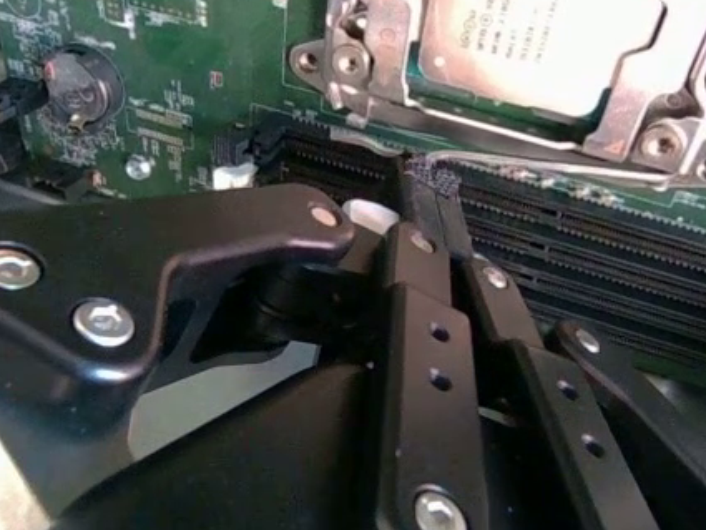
Operator: Next, the distance between the spot at pixel (100, 284) and the spot at pixel (397, 507). Give it in metres.
Robot: About 0.04 m.
Operator: Find the distance between the spot at pixel (32, 507) and the camera. Give it in metres.
Robot: About 0.06 m.
Operator: What's the distance to the spot at pixel (236, 258) from the camera position, in metres?
Robot: About 0.10 m.
Operator: What margin of depth does the spot at pixel (308, 387) have over the spot at pixel (397, 507), in metres?
Robot: About 0.02 m.
Operator: Find the distance between the spot at pixel (236, 258) and the spot at pixel (5, 492). Give it in metres.
Robot: About 0.04 m.
Operator: Length of the straight line joining the spot at pixel (32, 507) and the spot at pixel (308, 387), in metres?
Robot: About 0.03 m.
